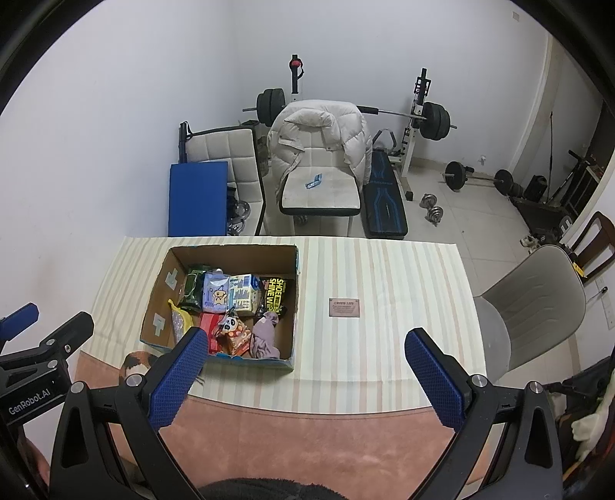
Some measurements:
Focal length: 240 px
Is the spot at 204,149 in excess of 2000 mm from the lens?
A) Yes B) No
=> B
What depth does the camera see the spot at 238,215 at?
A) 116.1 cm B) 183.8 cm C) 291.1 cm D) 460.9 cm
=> A
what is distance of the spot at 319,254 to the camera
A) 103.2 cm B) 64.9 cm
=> B
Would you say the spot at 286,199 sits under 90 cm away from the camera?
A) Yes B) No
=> B
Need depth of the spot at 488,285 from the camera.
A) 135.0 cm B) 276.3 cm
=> A
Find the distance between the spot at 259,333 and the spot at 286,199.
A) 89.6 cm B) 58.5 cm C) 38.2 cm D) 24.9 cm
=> A
